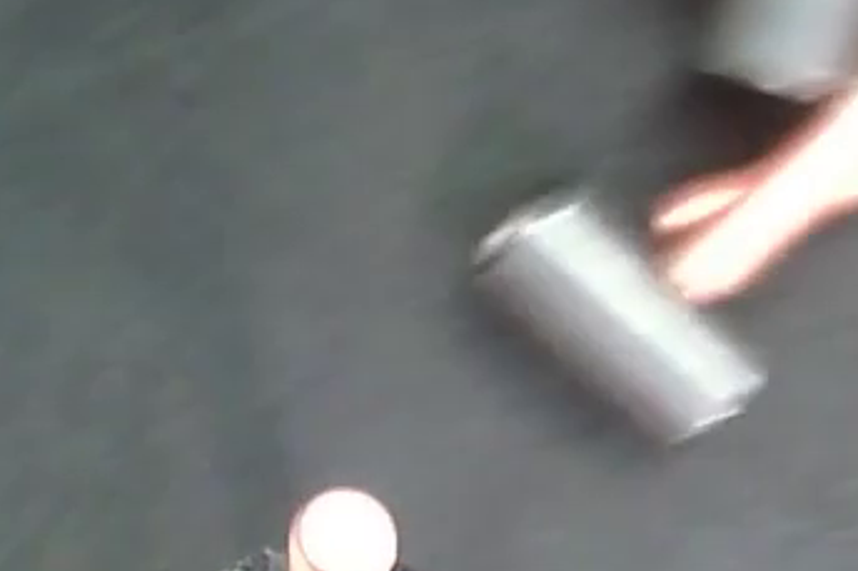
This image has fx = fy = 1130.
the dark sleeve seen at <607, 320> camera range: 157 mm.
the dark sleeve seen at <607, 320> tip-to-tip length: 42 mm.
